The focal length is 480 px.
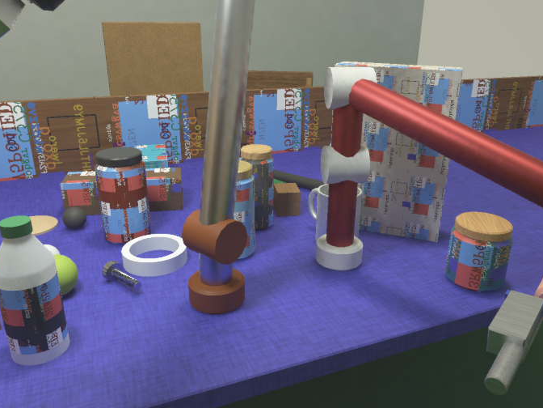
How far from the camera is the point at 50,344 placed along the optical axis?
54.9cm

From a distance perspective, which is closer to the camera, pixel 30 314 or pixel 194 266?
pixel 30 314

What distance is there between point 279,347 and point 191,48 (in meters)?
1.83

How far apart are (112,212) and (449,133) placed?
1.753 feet

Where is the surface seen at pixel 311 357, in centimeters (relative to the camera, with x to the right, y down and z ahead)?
(4.6, 17.7, 55.8)

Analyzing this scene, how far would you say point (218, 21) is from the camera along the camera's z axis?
1.814 feet

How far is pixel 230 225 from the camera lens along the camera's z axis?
1.982 feet

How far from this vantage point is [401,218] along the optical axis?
0.84m

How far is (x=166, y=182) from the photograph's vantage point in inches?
37.08

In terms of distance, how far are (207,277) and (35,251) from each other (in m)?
0.21

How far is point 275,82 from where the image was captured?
2.44 m

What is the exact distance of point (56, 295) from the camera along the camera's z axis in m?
0.55

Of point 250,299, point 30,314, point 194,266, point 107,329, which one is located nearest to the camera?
point 30,314

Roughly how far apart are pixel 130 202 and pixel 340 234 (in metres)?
0.34

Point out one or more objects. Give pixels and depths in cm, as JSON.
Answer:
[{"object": "block", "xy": [287, 199], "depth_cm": 92.6}, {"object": "jar", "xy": [123, 194], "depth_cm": 78.7}, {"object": "bolt", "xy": [117, 274], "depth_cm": 69.8}]

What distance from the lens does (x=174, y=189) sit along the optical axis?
3.113 ft

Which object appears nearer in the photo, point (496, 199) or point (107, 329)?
point (107, 329)

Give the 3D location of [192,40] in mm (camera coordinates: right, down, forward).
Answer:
(-346, -721, 2144)
